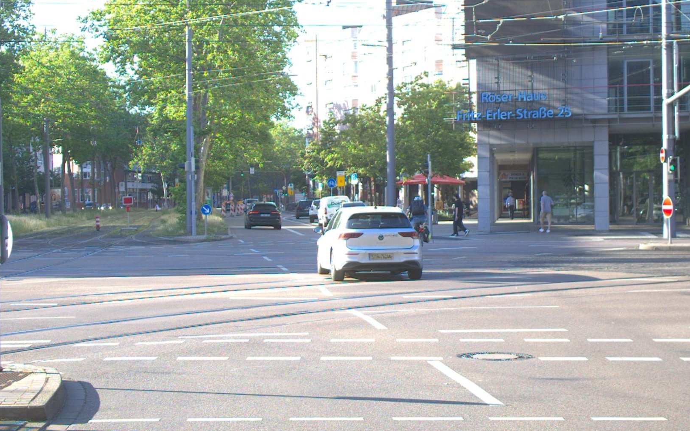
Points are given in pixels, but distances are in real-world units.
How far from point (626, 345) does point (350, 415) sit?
5880 mm

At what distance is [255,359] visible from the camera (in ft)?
46.8

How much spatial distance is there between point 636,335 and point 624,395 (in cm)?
511

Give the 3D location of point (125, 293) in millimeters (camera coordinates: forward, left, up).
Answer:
(25105, 3779, -1341)

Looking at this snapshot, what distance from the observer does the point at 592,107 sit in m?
63.1

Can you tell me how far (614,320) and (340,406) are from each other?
8152 mm

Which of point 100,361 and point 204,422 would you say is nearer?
point 204,422

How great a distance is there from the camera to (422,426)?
32.9ft

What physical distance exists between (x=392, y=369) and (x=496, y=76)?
52128 millimetres

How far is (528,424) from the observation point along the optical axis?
10.1 metres

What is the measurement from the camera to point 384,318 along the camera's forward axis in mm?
18871

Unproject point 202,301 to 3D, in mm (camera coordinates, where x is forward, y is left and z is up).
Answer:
(22243, 2174, -1303)

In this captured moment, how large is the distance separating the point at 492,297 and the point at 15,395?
43.7 ft

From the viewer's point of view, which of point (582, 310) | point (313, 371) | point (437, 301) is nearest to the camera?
point (313, 371)

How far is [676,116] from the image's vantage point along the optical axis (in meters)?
62.2

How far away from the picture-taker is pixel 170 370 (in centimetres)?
1335

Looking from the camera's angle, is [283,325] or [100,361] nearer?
[100,361]

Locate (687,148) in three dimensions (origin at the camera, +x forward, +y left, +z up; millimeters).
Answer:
(58362, -13632, 2641)

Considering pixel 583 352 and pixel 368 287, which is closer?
pixel 583 352

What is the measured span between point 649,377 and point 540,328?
4.52 metres

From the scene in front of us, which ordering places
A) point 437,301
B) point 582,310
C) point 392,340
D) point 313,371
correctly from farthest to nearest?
point 437,301 > point 582,310 > point 392,340 > point 313,371

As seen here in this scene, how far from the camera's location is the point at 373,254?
27.3 metres

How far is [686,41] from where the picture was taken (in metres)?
62.2
